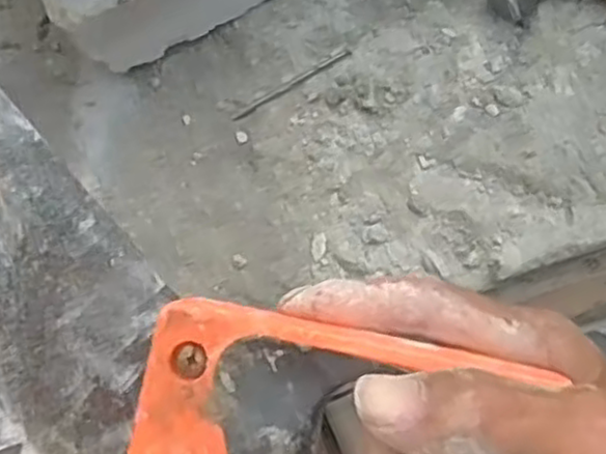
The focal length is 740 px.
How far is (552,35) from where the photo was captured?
16.62 inches

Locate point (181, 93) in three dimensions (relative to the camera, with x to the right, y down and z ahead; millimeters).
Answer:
(-73, -81, 449)

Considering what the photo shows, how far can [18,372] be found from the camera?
25.0 centimetres

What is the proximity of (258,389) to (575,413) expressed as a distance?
89 millimetres

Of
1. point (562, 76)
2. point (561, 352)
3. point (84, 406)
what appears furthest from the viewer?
point (562, 76)

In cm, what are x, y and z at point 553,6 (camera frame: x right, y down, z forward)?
(15.2, -13.4, 42.4)

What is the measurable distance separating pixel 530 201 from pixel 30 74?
31.1 cm

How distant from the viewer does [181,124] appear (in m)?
0.45

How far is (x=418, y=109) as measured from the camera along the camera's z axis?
0.42 metres

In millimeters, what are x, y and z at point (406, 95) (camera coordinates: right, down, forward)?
(61, -78, 428)

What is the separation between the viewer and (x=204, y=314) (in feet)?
0.75

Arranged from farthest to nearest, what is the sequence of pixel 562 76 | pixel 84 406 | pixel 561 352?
pixel 562 76 > pixel 84 406 > pixel 561 352

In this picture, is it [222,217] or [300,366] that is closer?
[300,366]

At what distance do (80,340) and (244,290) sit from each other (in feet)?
0.58

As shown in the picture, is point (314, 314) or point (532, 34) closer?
point (314, 314)

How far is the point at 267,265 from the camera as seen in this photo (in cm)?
42.4

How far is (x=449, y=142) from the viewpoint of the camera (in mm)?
420

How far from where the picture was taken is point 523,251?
1.326 feet

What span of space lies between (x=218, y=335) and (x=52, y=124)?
10.95 inches

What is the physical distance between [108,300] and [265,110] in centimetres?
21.8

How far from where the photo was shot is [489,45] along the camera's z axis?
16.92 inches

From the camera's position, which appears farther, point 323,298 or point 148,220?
point 148,220

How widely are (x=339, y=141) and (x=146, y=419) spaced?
0.768 ft
